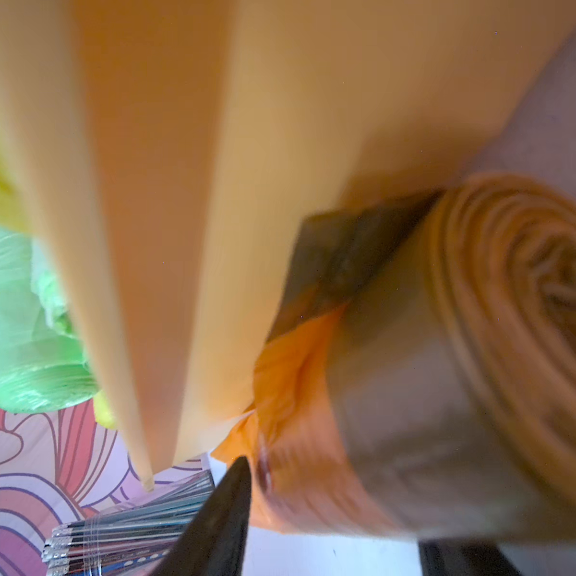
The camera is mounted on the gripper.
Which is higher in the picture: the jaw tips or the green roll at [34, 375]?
the green roll at [34, 375]
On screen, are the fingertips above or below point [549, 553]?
above
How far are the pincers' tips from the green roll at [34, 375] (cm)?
14.0
